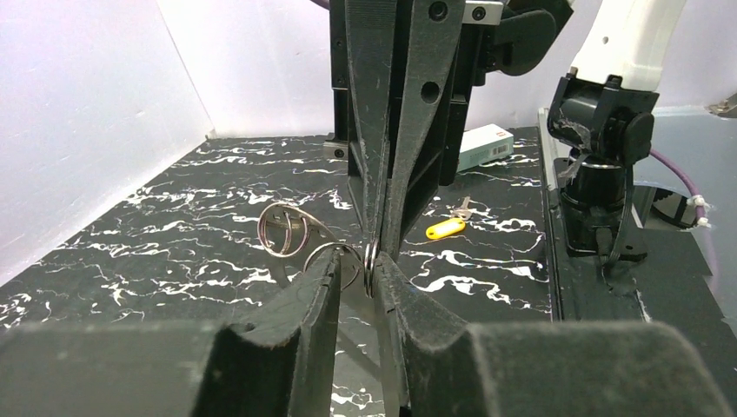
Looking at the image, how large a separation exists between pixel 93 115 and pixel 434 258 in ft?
2.086

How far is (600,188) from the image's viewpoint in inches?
15.78

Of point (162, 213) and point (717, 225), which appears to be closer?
point (717, 225)

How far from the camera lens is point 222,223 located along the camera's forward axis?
0.558 meters

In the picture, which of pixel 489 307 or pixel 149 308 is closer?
pixel 489 307

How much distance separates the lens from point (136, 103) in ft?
2.380

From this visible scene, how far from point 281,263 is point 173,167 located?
18.15 inches

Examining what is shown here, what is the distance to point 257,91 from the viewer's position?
0.818 metres

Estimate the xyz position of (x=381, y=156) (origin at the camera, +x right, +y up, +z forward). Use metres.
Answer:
(0.008, 0.023, 0.159)

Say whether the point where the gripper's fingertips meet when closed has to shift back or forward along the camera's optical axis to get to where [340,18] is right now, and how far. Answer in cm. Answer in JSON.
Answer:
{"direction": "forward", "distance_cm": 2.1}

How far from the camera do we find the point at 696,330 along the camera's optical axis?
294 mm

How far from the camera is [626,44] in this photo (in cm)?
32.9

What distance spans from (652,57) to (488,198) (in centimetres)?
22.2

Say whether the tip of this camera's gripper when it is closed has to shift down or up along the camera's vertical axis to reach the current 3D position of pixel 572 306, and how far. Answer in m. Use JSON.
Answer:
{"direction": "down", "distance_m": 0.068}

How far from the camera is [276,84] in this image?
793mm

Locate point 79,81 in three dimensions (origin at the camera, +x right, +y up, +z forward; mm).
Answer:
(-476, 221, 626)

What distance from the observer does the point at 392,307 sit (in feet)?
0.295

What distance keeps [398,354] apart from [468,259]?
1.161ft

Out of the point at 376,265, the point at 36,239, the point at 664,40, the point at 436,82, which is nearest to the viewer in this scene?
the point at 376,265

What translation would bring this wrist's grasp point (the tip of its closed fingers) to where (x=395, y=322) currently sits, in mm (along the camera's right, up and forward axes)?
(10, -6, -69)

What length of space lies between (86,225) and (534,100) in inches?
31.98

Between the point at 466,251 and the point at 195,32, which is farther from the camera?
the point at 195,32

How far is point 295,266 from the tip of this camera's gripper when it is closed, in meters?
0.312

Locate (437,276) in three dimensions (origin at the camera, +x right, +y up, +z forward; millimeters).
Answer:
(80, -68, 394)

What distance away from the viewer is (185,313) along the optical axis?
41.3 cm

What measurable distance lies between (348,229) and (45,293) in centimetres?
41.0

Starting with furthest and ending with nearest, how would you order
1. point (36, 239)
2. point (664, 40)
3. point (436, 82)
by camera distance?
point (36, 239) > point (664, 40) > point (436, 82)
